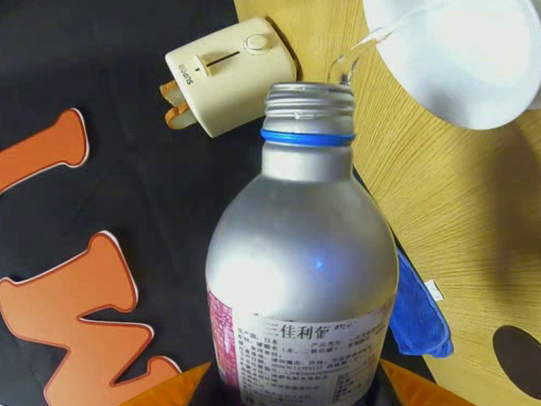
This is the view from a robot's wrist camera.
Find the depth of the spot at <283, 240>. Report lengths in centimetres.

The spot at <283, 240> sits about 8.6 cm away.

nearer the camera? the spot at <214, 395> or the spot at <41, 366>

Pretty sure it's the spot at <214, 395>.

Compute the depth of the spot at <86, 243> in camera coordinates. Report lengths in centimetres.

53.1 cm or so.

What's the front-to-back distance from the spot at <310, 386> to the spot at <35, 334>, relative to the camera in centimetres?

Estimated 37.8 cm.

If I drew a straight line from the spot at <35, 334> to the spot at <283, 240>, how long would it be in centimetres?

The distance is about 63.2 cm.

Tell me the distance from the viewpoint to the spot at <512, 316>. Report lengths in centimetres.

The camera is 21.0 cm from the spot at <512, 316>.

